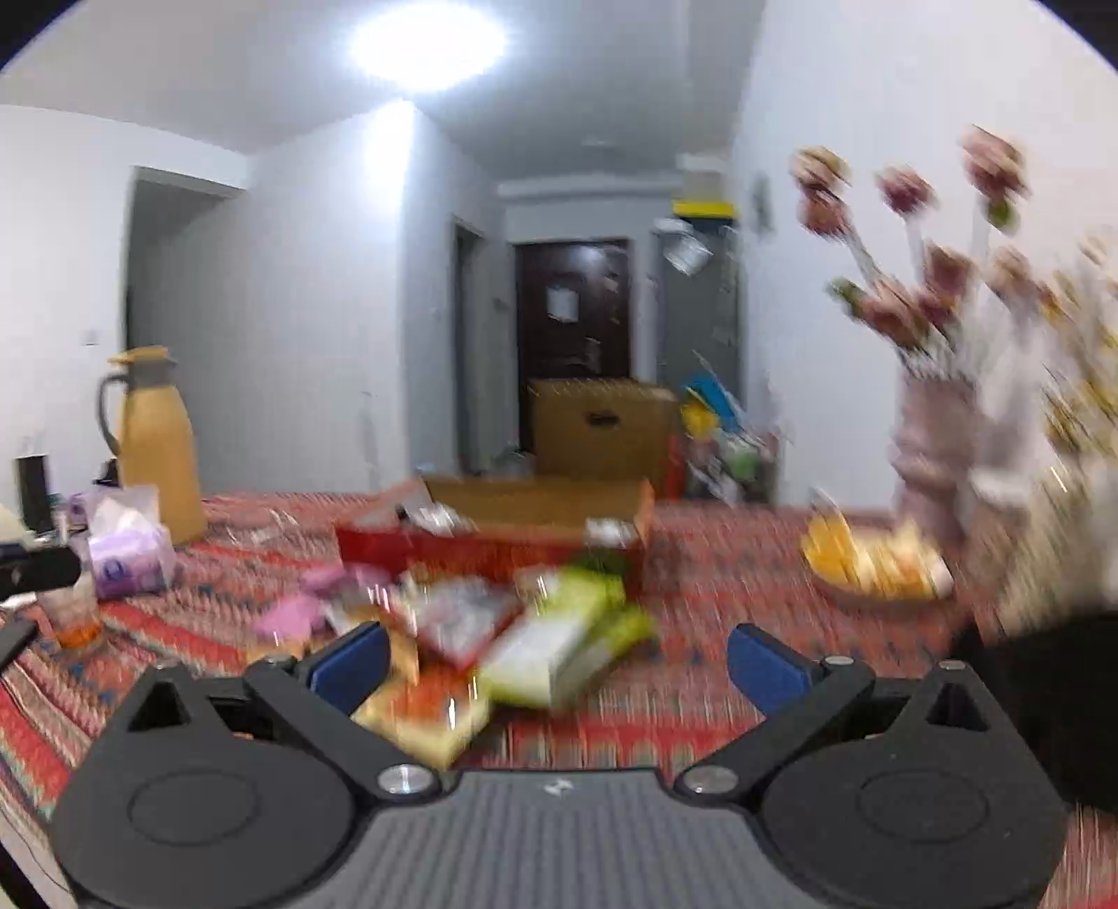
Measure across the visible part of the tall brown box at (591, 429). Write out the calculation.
Actual span ≈ 37.4 cm
Opposite edges: (534, 419), (669, 443)
Apparent span = √((669 - 534)² + (443 - 419)²) = 137 px
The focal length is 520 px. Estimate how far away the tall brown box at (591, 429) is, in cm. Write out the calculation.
Depth = focal length · actual span / apparent span = 520 · 37.4 / 137 = 142.0 cm
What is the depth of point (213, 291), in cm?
292.7
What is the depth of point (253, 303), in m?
2.900
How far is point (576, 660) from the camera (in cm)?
36.0
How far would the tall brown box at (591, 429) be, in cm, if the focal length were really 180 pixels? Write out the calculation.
Depth = focal length · actual span / apparent span = 180 · 37.4 / 137 = 49.1 cm
